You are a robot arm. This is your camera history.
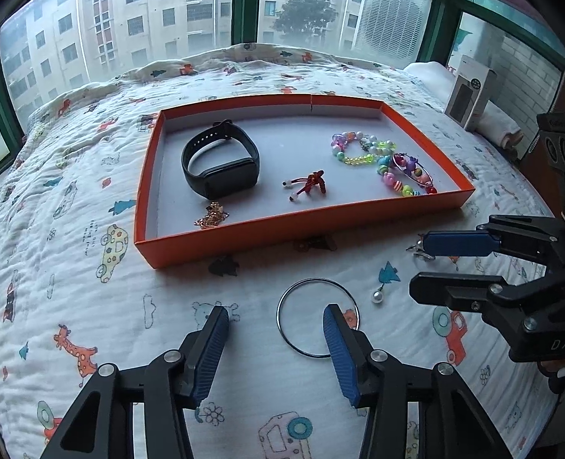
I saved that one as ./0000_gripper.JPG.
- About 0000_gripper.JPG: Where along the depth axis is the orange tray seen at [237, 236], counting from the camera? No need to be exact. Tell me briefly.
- About 5 in from the camera.
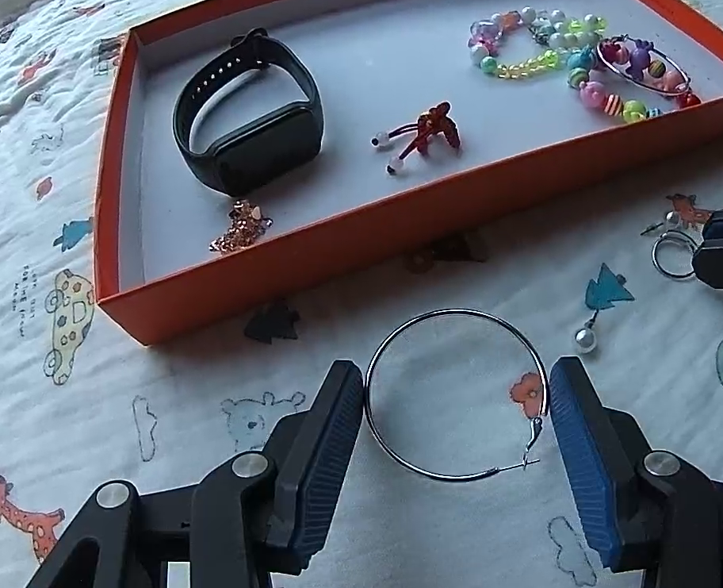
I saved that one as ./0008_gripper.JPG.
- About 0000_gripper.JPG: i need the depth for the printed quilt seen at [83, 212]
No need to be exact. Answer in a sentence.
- It's 6 in away.
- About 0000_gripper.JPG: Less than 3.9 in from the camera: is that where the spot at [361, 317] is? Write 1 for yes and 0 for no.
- 0
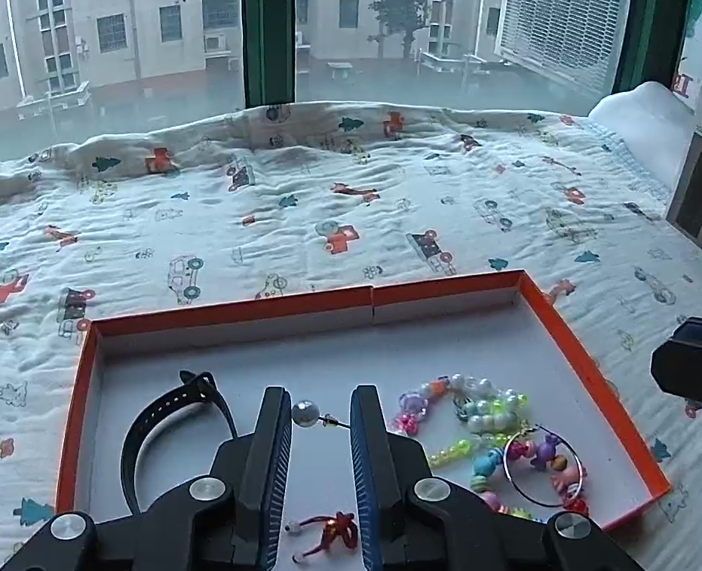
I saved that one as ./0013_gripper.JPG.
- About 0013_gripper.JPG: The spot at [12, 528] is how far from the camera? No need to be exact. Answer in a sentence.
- It's roughly 7 in from the lens.
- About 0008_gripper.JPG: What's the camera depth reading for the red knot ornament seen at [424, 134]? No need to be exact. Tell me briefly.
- 7 in.
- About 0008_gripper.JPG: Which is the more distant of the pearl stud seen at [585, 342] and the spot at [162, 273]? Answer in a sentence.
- The more distant is the spot at [162, 273].
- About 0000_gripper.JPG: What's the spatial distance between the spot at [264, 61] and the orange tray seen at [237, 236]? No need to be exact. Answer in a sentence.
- The distance is about 18 in.
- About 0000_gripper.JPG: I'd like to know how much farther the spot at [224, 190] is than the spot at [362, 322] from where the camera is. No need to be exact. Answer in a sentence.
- The spot at [224, 190] is farther by 2 in.
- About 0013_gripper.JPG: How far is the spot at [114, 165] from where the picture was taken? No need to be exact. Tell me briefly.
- About 17 in.
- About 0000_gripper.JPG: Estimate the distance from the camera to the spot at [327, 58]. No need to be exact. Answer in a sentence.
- It's about 19 in away.
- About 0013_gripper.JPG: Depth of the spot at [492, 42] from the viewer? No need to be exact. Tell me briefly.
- Estimated at 22 in.
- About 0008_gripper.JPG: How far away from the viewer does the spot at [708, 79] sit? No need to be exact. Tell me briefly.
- Close to 8 in.
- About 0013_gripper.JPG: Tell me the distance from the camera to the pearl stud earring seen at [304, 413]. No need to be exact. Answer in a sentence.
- That's 5 in.
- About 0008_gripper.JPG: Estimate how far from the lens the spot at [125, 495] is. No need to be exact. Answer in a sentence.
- Its depth is about 3 in.
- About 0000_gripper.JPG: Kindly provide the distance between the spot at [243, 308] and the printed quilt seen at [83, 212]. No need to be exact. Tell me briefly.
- Roughly 7 in in a straight line.
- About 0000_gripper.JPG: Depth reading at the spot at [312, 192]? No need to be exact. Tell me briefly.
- 8 in or so.
